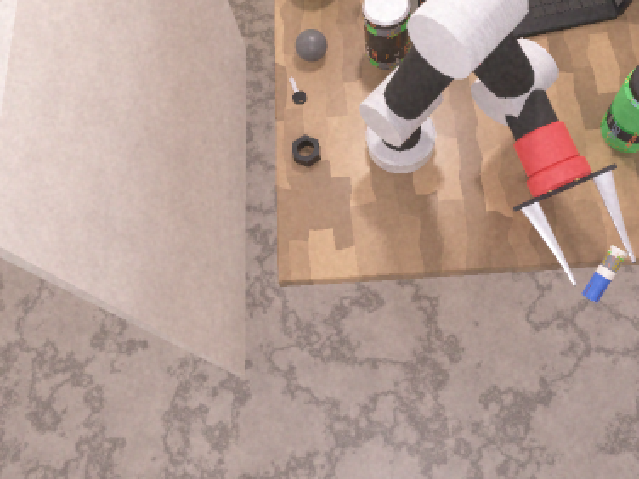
### which is deeper the spot at pixel 225,158 or the can at 386,26
spot at pixel 225,158

### Please tell me the depth of the spot at pixel 578,303 as seen from the camera. Give it in cm.
182.9

### Estimate how far from the lens the ball at 311,45 is. Give it in cm.
101.0

### From this vantage point, how far off is the battery at 604,274? Give it in cm.
81.8

### Between the spot at pixel 512,50 and the spot at pixel 469,143, which is nearer the lens?
spot at pixel 512,50

### I need to know: is the spot at pixel 179,175 over 330 centimeters from the camera? Yes or no?
No.

### what depth is the spot at pixel 597,58 at
Give it in cm.
100.3

